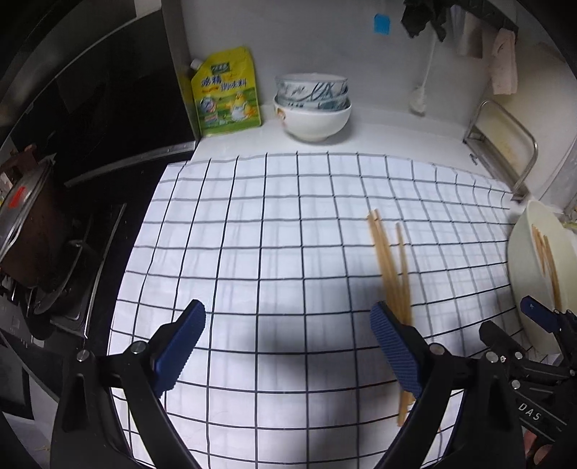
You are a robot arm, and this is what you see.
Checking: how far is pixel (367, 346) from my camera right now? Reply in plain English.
Close to 191 mm.
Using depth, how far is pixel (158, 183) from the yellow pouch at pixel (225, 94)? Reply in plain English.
Approximately 215 mm.
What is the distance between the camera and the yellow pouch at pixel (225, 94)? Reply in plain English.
Estimated at 348 mm.
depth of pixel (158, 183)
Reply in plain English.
Estimated at 307 mm.
